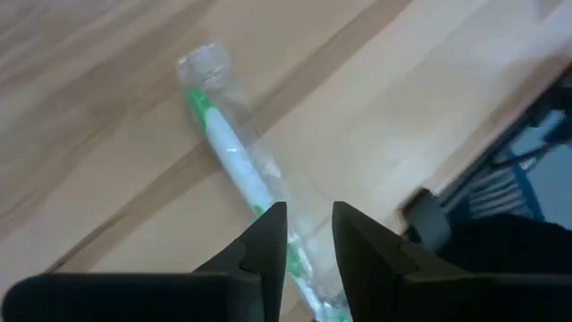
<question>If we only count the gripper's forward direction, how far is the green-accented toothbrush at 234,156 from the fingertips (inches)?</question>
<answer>1.3in more.</answer>
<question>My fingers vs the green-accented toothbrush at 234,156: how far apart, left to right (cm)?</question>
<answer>3.5cm left, approximately.</answer>
